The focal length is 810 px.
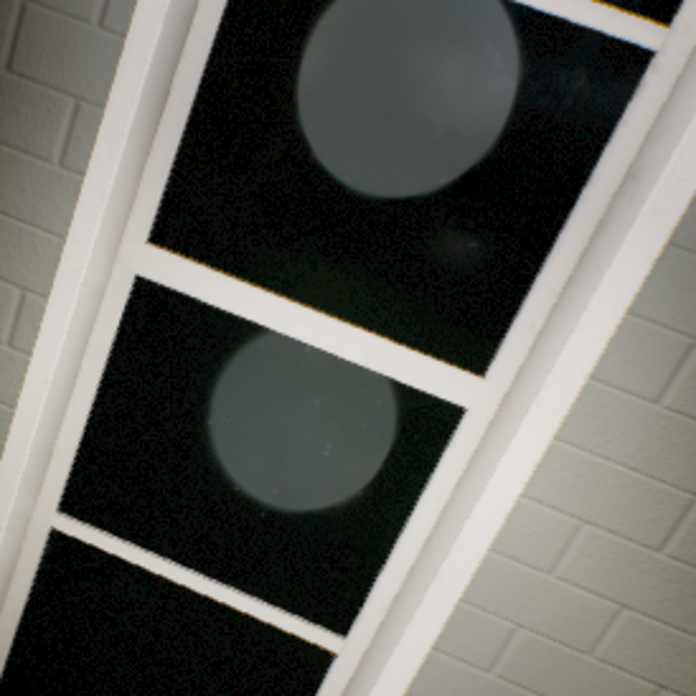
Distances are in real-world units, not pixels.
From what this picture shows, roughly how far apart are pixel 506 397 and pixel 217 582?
101cm

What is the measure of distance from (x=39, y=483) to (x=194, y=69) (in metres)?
1.25

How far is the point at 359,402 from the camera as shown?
7.78 feet

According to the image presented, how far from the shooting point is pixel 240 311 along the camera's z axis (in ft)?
7.56

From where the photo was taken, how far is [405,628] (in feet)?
7.43

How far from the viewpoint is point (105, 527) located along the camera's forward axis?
2.44 meters

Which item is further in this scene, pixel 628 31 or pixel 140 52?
pixel 628 31

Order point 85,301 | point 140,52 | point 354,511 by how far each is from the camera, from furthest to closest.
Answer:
point 354,511, point 85,301, point 140,52

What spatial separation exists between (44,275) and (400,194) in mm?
959

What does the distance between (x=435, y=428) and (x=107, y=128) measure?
3.89ft

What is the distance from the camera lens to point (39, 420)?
7.13 ft

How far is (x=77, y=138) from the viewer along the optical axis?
2079mm

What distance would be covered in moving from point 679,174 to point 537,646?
1.21 meters

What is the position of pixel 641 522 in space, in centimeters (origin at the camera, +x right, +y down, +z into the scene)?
(71, 46, 222)

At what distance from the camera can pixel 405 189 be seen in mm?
2285

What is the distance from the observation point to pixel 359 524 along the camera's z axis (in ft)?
7.96

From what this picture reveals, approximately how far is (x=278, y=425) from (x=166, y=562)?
22.4 inches

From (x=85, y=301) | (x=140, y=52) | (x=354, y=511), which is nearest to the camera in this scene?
(x=140, y=52)

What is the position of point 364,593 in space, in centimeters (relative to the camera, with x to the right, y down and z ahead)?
(4, 75, 246)

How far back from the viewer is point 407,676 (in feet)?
7.46

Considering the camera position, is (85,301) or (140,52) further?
(85,301)

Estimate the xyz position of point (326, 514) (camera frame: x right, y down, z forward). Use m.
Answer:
(-0.07, 0.50, 2.42)
